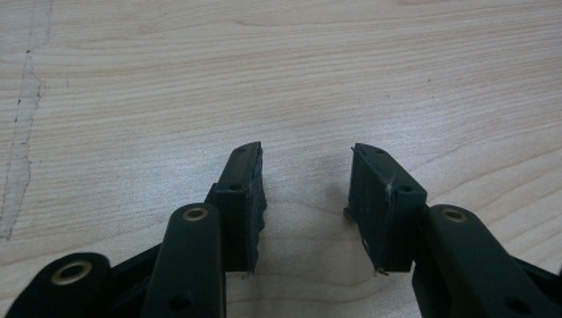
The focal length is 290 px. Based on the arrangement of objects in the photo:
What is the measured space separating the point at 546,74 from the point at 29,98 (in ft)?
0.83

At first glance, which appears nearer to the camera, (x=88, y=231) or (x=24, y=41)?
(x=88, y=231)

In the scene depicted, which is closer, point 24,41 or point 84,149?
point 84,149

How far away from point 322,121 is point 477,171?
2.76 inches

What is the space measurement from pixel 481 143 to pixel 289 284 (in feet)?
0.34

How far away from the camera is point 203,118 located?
132 mm

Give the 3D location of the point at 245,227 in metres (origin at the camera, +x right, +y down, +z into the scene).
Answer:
(-0.009, 0.018, 0.075)

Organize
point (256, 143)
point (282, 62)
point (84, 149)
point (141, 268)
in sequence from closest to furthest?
point (141, 268) < point (256, 143) < point (84, 149) < point (282, 62)

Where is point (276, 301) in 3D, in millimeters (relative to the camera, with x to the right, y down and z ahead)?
(-2, 50, 101)

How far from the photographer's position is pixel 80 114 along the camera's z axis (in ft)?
0.43

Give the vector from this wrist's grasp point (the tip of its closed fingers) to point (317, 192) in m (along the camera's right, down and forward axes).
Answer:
(0.005, 0.006, 0.005)

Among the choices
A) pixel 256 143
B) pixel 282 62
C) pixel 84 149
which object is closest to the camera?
pixel 256 143

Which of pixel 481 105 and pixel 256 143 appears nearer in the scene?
pixel 256 143

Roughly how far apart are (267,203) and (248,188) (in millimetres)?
43

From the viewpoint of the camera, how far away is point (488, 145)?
0.421 feet

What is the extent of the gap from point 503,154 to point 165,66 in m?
0.16

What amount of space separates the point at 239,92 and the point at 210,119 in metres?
0.02

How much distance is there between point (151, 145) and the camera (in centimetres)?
12.6

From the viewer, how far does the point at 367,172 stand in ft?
0.27

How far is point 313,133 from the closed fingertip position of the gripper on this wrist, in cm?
2.6

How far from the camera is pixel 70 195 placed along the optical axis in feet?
0.38

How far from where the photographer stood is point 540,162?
0.406ft

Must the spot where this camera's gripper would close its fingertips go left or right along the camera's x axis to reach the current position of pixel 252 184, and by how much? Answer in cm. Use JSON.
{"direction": "left", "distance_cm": 1.7}

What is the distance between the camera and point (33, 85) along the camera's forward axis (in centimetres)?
13.9

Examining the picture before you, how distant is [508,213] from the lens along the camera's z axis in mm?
115

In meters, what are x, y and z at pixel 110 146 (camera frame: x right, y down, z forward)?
(-0.075, -0.006, 0.125)

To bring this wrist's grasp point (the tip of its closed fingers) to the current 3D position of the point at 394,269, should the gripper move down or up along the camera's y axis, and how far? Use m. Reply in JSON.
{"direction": "down", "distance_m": 0.021}
